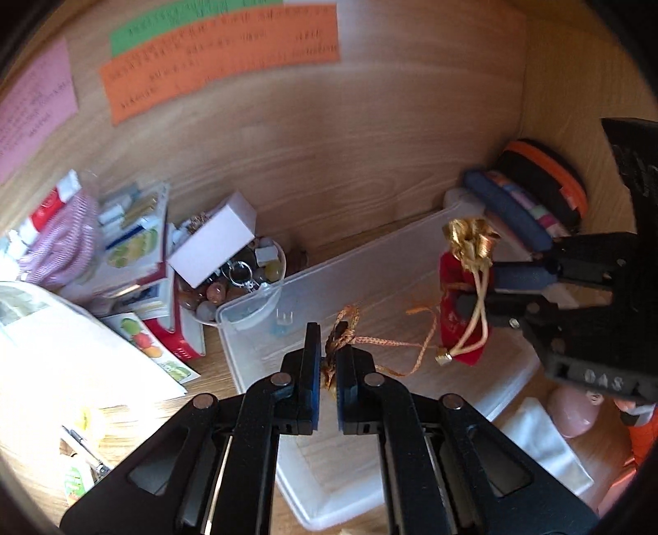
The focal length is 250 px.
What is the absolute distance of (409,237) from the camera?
208mm

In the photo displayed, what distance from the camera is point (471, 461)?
1.63 inches

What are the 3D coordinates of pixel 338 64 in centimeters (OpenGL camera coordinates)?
(0.7, 17.4, -16.3)

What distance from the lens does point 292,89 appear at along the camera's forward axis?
170 mm

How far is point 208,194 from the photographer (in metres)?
0.21

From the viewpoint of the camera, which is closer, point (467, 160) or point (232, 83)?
point (232, 83)

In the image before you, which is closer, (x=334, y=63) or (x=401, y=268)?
(x=334, y=63)

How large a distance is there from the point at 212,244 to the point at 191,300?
2.10 inches

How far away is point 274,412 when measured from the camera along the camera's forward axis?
0.07 m

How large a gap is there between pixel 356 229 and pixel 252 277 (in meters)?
0.15

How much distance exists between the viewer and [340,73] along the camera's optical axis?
17.0cm

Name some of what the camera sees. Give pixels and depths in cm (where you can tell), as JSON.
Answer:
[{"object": "pink box", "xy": [213, 246], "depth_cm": 17.3}, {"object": "clear plastic bin", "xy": [370, 264]}, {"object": "braided orange-gold cord", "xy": [341, 337]}]

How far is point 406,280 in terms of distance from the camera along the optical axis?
0.24m

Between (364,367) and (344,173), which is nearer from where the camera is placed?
(364,367)

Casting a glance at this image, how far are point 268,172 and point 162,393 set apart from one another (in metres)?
0.23

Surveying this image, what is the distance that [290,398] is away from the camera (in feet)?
0.25

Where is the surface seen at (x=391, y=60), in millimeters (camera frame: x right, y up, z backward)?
(57, 193, -169)

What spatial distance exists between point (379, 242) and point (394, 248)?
2.0 centimetres
